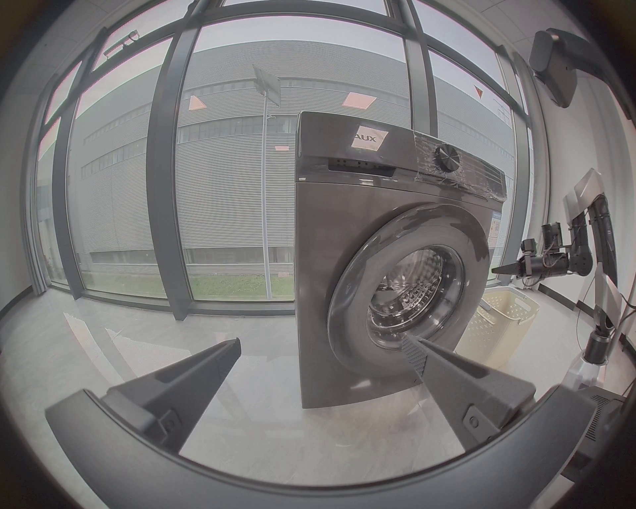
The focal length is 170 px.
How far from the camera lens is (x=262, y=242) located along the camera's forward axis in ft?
3.089

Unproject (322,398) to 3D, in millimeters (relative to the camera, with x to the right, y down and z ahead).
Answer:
(19, 470, 454)

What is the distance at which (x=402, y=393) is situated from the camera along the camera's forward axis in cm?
51.9

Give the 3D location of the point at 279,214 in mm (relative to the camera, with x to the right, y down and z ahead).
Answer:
(-201, -212, 906)

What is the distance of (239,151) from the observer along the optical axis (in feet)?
2.534

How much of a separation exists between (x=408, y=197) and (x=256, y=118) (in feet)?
2.905

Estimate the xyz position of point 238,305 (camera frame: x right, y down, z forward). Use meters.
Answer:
(-0.494, 0.327, 1.009)

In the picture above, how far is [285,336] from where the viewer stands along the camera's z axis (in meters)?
0.844

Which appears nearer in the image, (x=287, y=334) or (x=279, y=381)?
(x=279, y=381)

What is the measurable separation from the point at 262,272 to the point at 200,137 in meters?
0.855

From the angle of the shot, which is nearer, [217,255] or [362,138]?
[362,138]

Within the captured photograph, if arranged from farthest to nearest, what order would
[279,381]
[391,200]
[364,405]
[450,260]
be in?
1. [279,381]
2. [364,405]
3. [450,260]
4. [391,200]

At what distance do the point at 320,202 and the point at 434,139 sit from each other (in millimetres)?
273

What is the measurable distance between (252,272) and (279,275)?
0.161 meters

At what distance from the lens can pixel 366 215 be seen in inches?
11.39

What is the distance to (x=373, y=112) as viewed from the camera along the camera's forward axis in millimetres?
783

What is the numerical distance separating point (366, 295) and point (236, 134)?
0.967 m

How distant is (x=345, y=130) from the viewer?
0.239 meters

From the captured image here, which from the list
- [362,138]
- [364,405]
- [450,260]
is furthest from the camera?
[364,405]

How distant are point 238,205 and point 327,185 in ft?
2.478

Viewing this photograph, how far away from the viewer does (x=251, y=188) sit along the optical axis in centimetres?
84.4

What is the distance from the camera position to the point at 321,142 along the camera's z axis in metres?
0.237
